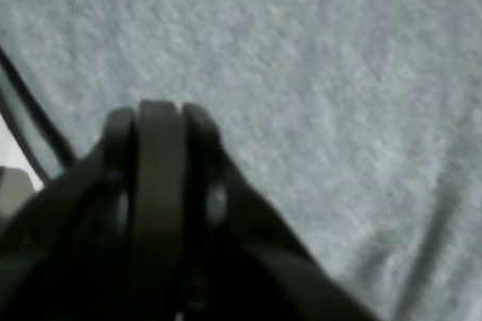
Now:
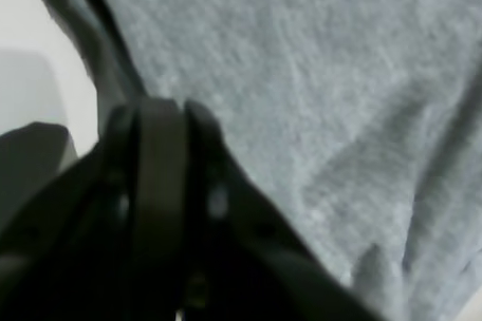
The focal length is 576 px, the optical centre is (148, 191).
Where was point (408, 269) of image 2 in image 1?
out of view
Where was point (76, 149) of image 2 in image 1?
out of view
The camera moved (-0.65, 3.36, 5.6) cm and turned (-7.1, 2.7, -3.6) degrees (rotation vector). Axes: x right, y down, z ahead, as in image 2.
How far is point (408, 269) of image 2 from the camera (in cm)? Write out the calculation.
Same point in image 1: out of view, so can't triangulate
Depth ≈ 22.3 cm
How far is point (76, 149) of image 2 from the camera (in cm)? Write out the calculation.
Same point in image 1: out of view, so can't triangulate
Depth ≈ 16.0 cm
